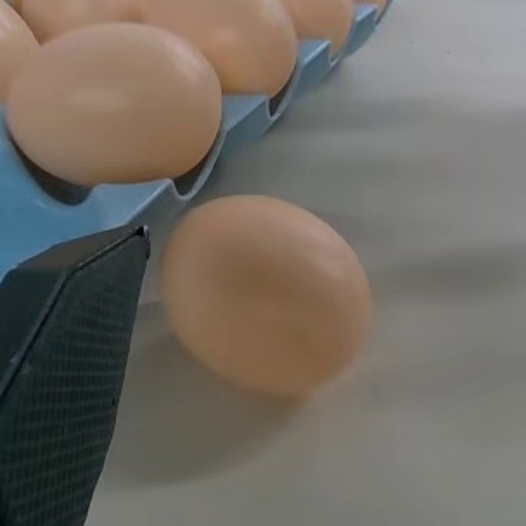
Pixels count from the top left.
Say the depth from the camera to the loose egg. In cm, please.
14.0 cm
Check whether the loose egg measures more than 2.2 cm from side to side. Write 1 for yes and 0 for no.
1
